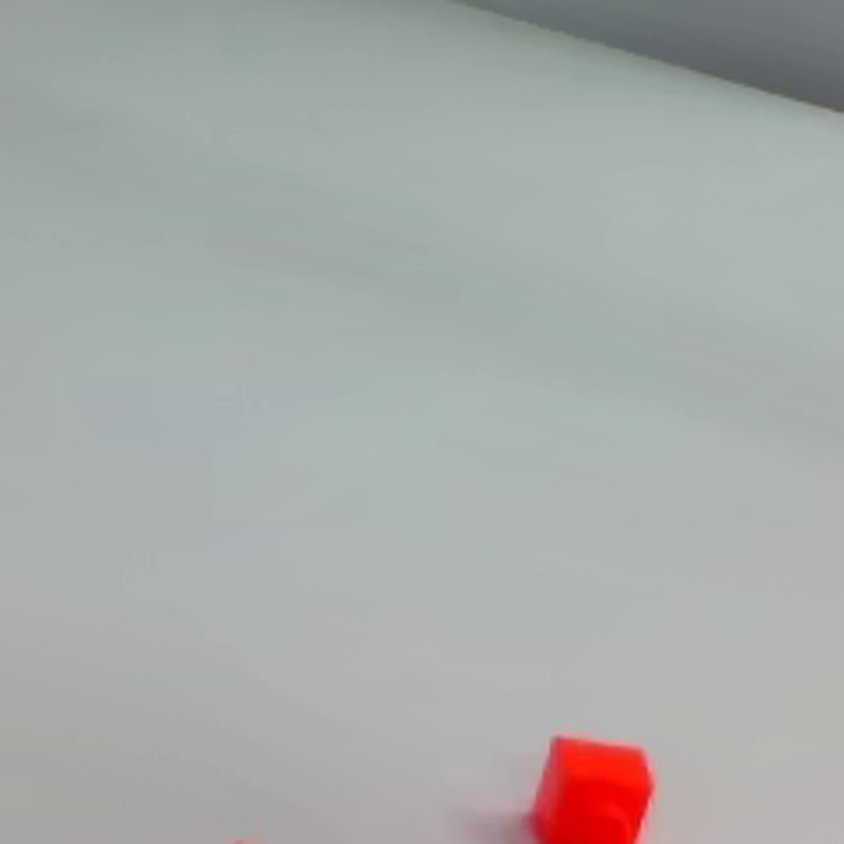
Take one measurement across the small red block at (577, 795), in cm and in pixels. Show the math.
Physical size: about 1.7 cm
Endpoints: (539, 786), (644, 812)
Apparent size = sqrt((644 - 539)^2 + (812 - 786)^2) = 108 px
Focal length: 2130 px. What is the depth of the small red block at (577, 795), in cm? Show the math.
Distance = focal length * physical size / apparent size = 2130 * 1.7 / 108 = 33.5 cm
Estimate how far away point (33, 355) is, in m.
0.485
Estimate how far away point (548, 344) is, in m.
0.546
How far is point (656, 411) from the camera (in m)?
0.522
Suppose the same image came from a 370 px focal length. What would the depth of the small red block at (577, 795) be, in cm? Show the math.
Distance = focal length * physical size / apparent size = 370 * 1.7 / 108 = 5.8 cm
